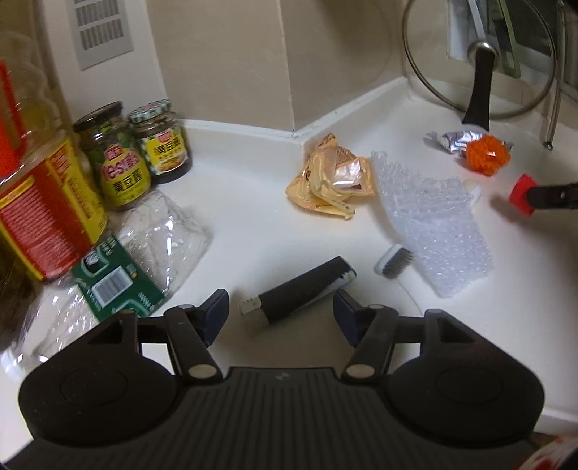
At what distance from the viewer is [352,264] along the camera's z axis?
7.72 inches

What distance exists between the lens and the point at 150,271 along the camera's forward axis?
7.59 inches

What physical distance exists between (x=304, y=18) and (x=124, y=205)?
0.286 m

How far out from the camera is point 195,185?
0.315 meters

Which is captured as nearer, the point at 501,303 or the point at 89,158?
the point at 501,303

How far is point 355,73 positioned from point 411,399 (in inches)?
14.24

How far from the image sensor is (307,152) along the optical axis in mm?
250

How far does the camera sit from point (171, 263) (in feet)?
0.678

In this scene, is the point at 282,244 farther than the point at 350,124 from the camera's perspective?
No

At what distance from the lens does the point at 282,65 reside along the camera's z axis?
8.19 inches

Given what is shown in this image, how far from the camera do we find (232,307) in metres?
0.179

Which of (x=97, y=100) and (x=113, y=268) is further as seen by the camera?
(x=97, y=100)

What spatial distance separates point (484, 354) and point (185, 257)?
8.40 inches

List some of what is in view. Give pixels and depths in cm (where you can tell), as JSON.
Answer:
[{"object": "oil bottle", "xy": [40, 187]}, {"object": "dark squeezed tube", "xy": [299, 293], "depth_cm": 17.1}, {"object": "yellow snack wrapper", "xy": [332, 176], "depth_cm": 21.7}, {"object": "toothbrush", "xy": [393, 259], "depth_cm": 18.4}, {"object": "green label", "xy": [119, 282], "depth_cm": 17.6}, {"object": "white countertop", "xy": [253, 224], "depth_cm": 24.5}]

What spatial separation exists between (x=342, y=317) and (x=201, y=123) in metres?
0.302

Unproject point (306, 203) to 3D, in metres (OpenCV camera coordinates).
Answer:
(0.022, -0.022, 0.232)

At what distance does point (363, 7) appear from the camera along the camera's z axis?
26.4 cm

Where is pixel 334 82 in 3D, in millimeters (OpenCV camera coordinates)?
(61, -169, 271)
